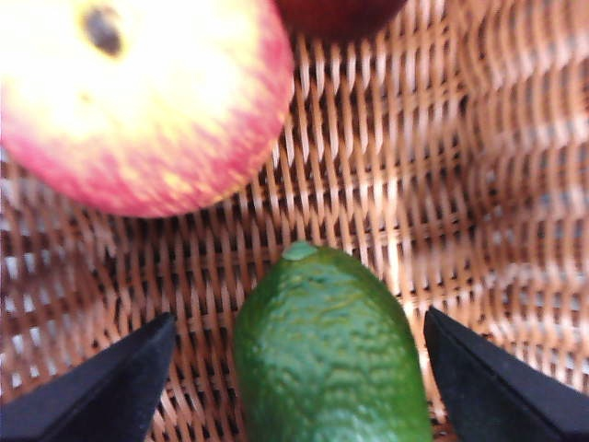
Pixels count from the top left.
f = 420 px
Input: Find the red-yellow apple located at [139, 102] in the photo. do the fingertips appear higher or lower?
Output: In the photo, the fingertips appear lower than the red-yellow apple located at [139, 102].
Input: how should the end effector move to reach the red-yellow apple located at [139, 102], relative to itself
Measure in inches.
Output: Move the gripper 1.2 inches left, 2.5 inches up and 0.9 inches back.
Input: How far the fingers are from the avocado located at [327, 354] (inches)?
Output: The fingertips are 1.0 inches from the avocado located at [327, 354].
